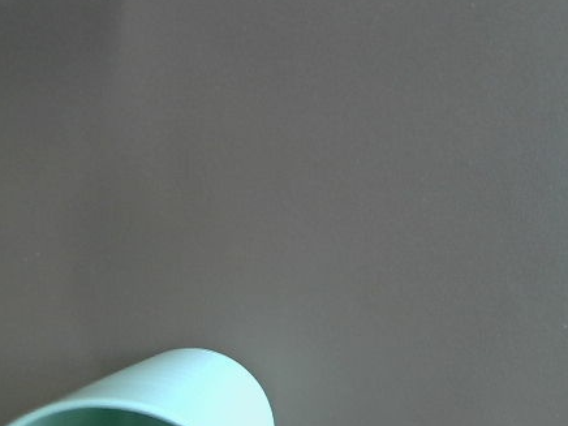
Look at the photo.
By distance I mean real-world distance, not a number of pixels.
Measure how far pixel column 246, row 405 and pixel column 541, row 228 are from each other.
Around 11.4 centimetres.

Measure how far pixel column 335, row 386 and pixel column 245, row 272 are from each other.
Around 5.1 centimetres.

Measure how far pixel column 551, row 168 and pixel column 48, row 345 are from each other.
Around 18.7 centimetres.

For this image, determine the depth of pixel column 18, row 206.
Around 21.6 centimetres.

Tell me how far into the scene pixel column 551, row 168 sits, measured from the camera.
Around 20.2 centimetres.

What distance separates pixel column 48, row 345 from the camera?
Around 21.7 centimetres.

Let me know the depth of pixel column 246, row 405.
Around 18.1 centimetres.

